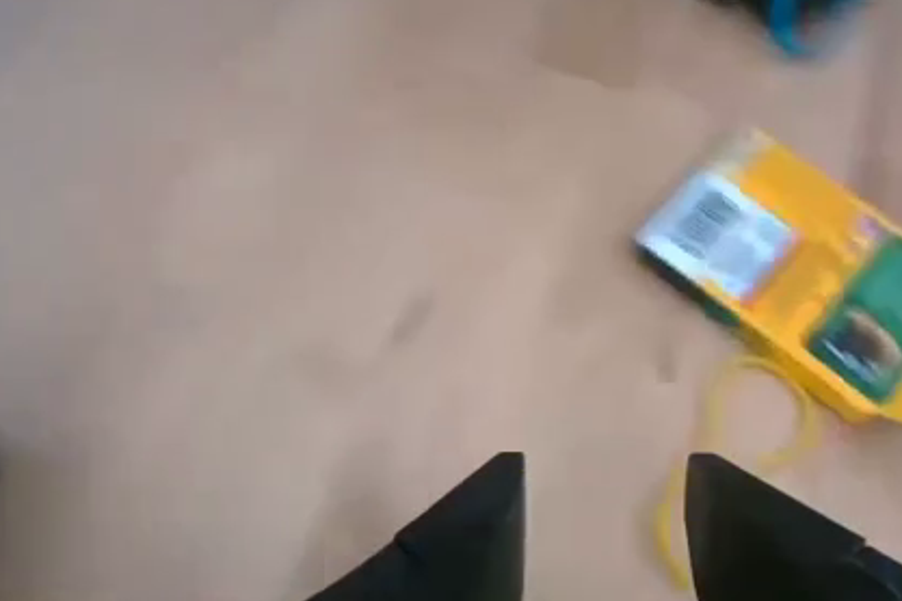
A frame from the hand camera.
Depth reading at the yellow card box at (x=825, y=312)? 9.5 inches
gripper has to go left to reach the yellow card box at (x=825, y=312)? no
